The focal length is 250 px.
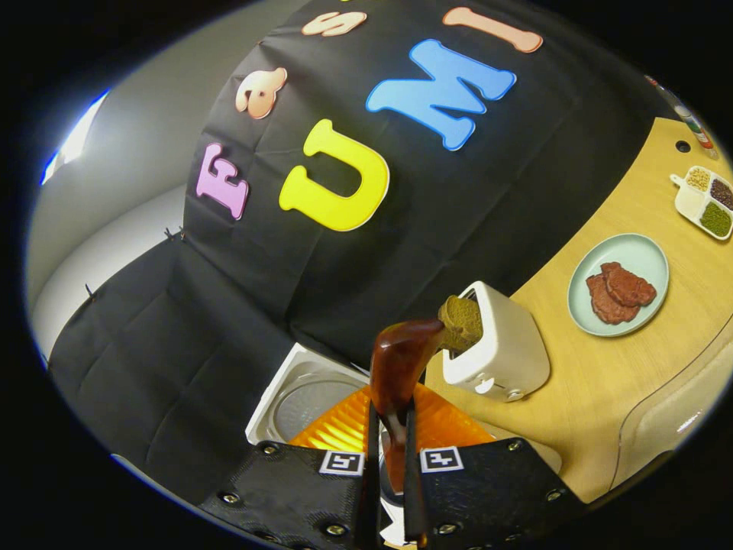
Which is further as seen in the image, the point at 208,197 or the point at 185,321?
the point at 185,321

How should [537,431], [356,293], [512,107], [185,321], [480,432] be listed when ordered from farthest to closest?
[185,321]
[356,293]
[512,107]
[537,431]
[480,432]

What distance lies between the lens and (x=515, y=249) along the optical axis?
0.586m

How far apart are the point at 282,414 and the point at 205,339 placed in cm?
91.1

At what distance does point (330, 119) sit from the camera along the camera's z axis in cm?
56.3

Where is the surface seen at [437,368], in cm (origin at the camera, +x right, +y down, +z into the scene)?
(21.6, 33.4, 69.8)

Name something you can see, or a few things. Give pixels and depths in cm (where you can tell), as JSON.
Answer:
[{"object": "wooden table", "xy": [586, 383]}, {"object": "spoon", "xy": [398, 358], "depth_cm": 9.1}, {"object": "bottle", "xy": [690, 124]}, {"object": "white toaster", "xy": [502, 354], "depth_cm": 28.7}]

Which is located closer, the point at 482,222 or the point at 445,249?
the point at 482,222

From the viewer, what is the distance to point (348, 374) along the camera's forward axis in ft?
1.194

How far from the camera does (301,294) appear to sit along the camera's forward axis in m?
0.880

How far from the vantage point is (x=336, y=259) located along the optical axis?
770mm

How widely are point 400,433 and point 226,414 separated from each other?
1.251 m

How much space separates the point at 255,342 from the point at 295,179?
79.5 cm

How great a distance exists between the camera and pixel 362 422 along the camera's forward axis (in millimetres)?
93

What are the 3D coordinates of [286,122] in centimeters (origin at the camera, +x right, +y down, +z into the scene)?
(-26.3, -53.7, 60.0)

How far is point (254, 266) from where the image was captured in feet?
2.933

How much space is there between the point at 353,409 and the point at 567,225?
0.708 metres

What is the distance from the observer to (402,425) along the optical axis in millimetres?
100
